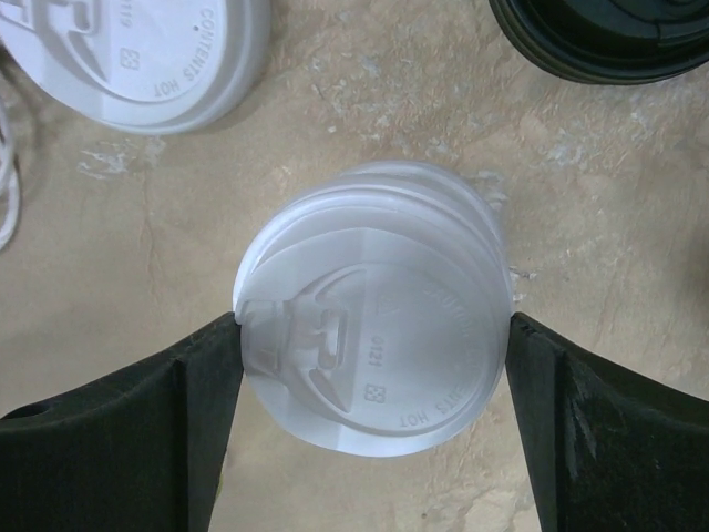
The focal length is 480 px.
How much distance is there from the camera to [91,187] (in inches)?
8.72

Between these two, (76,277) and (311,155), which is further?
(76,277)

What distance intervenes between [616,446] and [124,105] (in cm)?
18.1

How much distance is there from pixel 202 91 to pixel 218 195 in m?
0.05

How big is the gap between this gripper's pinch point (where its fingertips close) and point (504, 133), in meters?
0.09

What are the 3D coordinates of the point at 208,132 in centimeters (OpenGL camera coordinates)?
(-6.0, 5.5, -20.3)

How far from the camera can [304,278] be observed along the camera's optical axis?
14.0cm

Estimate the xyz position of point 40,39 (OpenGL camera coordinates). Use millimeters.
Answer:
(-101, 73, -159)

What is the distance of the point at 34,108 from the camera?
21.2 centimetres

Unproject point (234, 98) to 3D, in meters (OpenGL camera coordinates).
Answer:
(-0.045, 0.064, -0.186)

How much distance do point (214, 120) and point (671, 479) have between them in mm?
184

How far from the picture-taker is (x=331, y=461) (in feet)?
0.83

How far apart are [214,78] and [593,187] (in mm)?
146

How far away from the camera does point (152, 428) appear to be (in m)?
0.09

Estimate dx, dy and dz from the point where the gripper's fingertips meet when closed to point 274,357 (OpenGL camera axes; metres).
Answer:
(-0.031, -0.010, 0.000)

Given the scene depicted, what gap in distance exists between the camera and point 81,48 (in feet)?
0.55

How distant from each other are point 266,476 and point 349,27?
8.94 inches

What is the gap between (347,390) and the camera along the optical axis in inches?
5.79

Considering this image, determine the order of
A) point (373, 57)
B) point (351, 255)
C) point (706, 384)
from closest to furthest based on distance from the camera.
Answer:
point (351, 255), point (373, 57), point (706, 384)

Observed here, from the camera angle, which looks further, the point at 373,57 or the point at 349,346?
the point at 373,57

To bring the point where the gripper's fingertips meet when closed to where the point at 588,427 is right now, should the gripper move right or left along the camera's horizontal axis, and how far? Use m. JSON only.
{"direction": "right", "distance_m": 0.038}

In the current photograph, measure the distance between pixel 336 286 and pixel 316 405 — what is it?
0.04 metres

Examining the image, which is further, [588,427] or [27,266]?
[27,266]

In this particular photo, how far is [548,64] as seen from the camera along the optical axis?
15.7 cm

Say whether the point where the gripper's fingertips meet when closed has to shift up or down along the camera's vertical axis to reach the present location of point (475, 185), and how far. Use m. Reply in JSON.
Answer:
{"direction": "up", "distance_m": 0.050}

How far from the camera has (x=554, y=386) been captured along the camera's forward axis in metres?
0.10

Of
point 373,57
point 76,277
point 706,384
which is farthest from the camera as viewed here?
point 76,277
